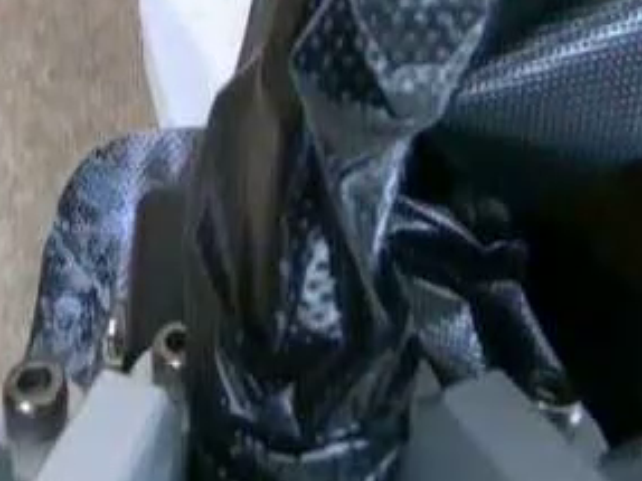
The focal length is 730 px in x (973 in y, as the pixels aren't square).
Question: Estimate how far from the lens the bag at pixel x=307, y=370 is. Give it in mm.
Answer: 85 mm.

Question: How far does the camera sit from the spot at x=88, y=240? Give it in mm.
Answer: 122 mm.

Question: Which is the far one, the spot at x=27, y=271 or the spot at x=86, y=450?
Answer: The spot at x=27, y=271.

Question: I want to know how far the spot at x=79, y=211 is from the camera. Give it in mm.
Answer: 125 mm.

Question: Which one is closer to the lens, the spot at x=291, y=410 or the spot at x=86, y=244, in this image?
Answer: The spot at x=291, y=410.

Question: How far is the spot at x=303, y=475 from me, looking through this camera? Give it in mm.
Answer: 88 mm.

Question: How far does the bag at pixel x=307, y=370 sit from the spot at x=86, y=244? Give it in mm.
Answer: 54 mm.

